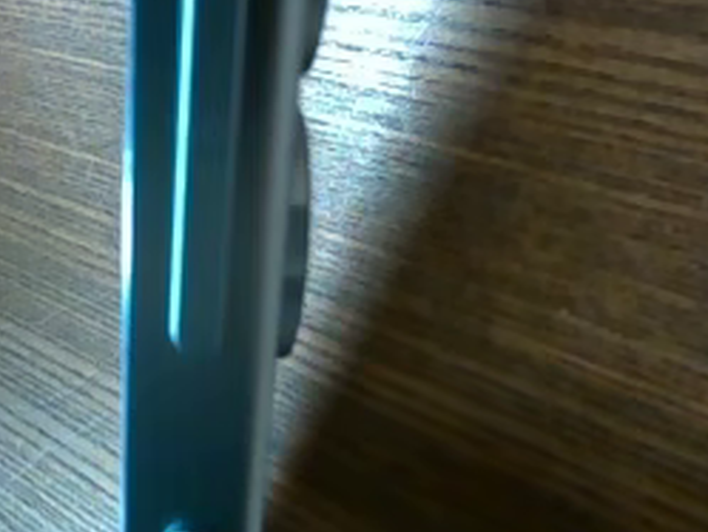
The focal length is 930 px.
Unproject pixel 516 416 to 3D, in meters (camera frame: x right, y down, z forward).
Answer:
(0.018, 0.018, 0.112)

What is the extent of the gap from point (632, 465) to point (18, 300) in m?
0.10

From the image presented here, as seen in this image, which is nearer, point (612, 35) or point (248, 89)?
point (248, 89)

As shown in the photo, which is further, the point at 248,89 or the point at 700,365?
the point at 700,365

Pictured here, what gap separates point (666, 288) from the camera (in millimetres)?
104

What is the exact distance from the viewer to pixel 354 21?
0.409 feet

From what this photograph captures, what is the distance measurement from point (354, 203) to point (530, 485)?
4.1 centimetres

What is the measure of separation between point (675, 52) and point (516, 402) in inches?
1.61

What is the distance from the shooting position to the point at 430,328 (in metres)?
0.12

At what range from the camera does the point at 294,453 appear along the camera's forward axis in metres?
0.13

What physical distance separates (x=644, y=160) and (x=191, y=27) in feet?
0.22

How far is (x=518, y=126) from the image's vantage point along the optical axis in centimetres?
11.3

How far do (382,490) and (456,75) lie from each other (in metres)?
0.05

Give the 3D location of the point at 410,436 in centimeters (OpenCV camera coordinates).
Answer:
(0.7, 2.2, 11.8)

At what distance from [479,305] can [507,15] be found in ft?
0.11

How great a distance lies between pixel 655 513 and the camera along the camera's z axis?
10.4cm

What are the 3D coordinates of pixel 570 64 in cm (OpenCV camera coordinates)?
(2.3, -2.2, 11.1)

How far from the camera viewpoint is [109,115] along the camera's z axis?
5.79 inches

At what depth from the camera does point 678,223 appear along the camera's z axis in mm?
104

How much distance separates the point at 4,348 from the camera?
0.16 metres
